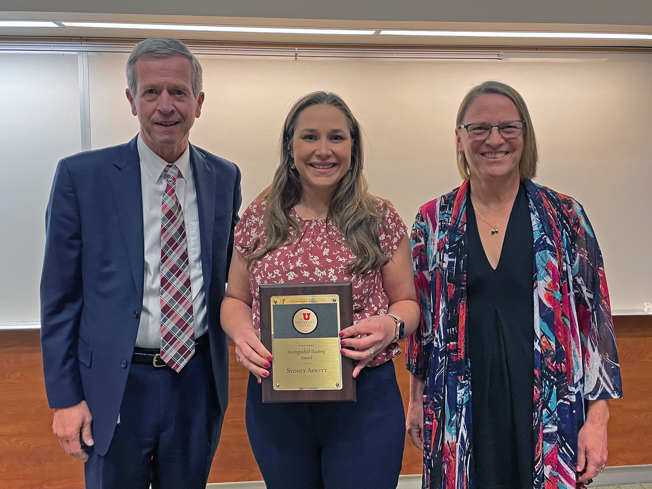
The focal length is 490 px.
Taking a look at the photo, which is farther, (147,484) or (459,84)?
(459,84)

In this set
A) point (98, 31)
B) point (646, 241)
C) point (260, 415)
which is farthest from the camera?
point (646, 241)

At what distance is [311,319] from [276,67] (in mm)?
2031

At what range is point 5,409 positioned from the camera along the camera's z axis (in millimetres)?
2900

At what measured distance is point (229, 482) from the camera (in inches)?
121

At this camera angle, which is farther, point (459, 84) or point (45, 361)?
point (459, 84)

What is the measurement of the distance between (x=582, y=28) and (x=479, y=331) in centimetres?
186

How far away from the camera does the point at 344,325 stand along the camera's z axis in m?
1.31

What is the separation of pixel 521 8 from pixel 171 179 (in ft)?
6.12

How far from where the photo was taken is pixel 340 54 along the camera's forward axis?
2.89 meters

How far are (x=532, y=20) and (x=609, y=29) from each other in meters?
0.46

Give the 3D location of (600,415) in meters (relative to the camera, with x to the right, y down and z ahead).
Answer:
(0.84, 0.52, 1.50)

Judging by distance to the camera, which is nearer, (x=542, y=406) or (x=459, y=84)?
(x=542, y=406)

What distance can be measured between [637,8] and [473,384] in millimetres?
2170

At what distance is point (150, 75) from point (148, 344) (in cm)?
86

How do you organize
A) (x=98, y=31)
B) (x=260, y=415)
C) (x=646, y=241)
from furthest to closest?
(x=646, y=241), (x=98, y=31), (x=260, y=415)

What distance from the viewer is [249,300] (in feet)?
5.21

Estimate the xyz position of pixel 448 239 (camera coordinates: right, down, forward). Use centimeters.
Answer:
(39, -2, 157)

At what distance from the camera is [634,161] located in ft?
10.2

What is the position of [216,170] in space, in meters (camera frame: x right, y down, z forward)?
(-0.41, -0.28, 1.85)

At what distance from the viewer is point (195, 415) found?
1.63 m

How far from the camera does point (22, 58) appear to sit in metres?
2.79

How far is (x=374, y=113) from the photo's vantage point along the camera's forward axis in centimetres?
298
